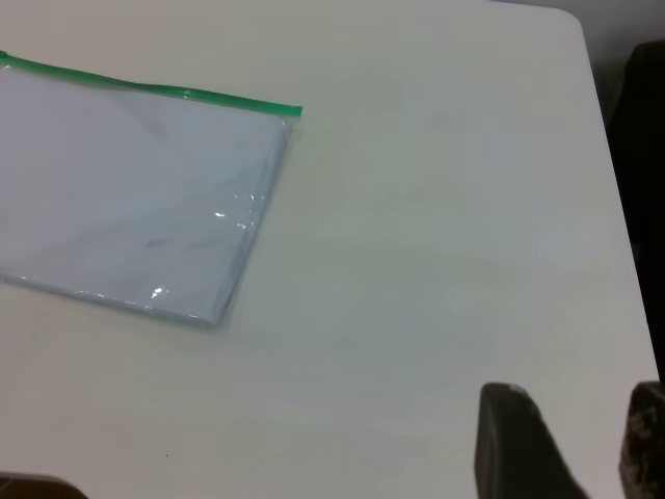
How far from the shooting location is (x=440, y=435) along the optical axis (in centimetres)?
46.3

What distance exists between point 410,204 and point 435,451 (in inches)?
8.62

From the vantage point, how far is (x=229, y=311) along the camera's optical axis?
0.503 meters

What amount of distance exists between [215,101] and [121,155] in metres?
0.107

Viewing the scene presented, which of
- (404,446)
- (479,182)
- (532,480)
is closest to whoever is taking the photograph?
(532,480)

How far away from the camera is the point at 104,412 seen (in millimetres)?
457

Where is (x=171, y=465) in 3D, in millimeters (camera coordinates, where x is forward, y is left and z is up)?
(440, 107, -146)

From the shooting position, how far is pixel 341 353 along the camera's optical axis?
19.30 inches

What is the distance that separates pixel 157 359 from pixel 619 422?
34.9 cm

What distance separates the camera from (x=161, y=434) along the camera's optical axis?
0.451 m

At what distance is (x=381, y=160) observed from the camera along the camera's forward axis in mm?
595

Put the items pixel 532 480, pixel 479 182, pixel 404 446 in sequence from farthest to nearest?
1. pixel 479 182
2. pixel 404 446
3. pixel 532 480

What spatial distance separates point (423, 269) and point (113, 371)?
0.259 metres

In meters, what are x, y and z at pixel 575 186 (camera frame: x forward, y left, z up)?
(0.592, -0.231, 0.064)

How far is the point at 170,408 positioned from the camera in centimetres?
46.1

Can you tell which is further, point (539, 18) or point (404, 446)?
point (539, 18)

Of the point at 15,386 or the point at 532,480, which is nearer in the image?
the point at 532,480

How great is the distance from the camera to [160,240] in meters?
0.532

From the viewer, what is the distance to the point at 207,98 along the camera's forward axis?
61.9 centimetres

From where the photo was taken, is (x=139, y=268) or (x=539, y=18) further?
(x=539, y=18)

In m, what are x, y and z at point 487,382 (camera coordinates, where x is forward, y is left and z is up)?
(0.486, -0.123, -0.097)

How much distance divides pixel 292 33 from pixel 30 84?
0.267m

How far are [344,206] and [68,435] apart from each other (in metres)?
0.285
